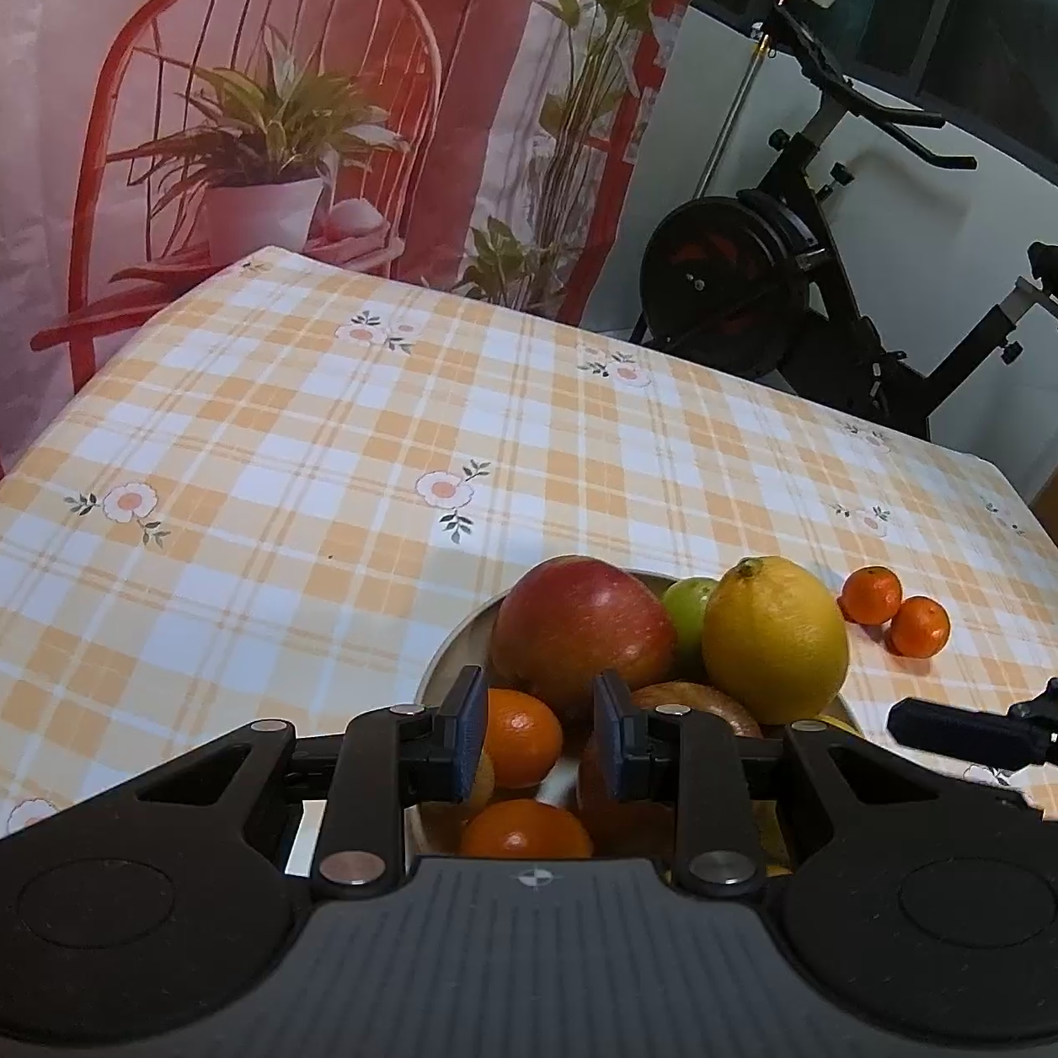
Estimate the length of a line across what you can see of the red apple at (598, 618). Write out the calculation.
True span ≈ 5.5 cm
Edges: (544, 701), (628, 573)
Span in pixels = √((628 − 544)² + (701 − 573)²) = 153 px
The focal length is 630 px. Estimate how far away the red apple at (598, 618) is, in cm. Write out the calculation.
Distance from the camera = focal length × true span ÷ span in pixels = 630 × 5.5 ÷ 153 = 22.6 cm
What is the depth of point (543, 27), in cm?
61.6
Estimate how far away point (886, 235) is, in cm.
127.1
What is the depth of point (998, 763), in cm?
15.8
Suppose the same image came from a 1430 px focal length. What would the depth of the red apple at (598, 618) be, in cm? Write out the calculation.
Distance from the camera = focal length × true span ÷ span in pixels = 1430 × 5.5 ÷ 153 = 51.4 cm
